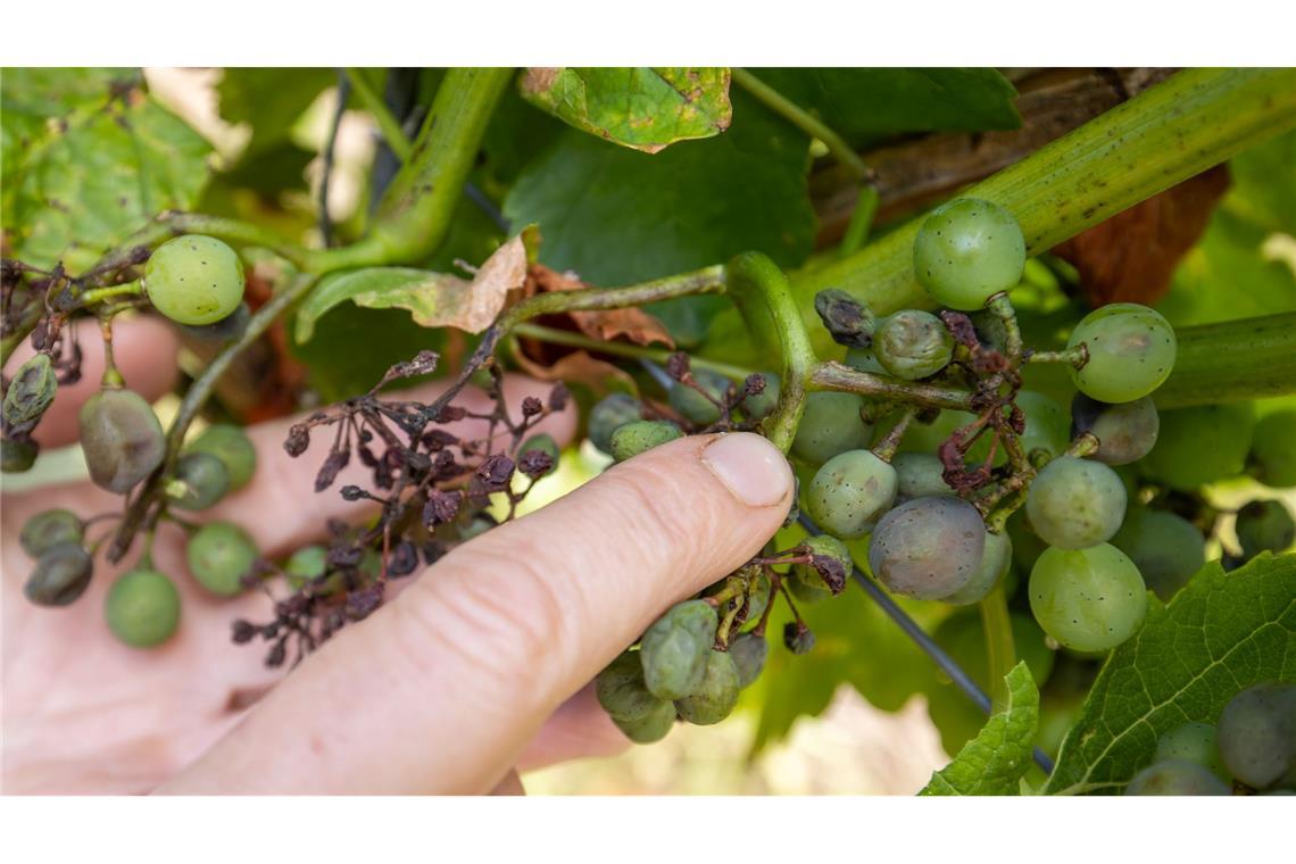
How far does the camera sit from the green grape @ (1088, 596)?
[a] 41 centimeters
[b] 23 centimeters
[b] 23 centimeters
